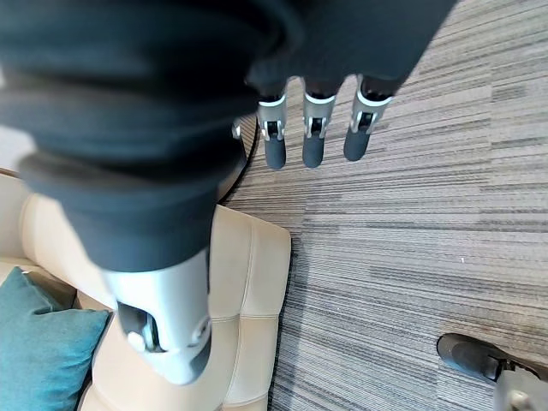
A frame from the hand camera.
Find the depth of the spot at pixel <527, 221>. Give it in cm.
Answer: It's about 51.0 cm away.
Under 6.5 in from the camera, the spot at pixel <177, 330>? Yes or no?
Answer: yes
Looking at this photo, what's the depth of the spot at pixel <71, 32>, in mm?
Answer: 37 mm from the camera.
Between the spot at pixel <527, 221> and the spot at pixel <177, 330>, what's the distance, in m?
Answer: Somewhere around 0.683 m.
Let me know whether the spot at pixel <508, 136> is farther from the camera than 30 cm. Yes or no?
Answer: yes
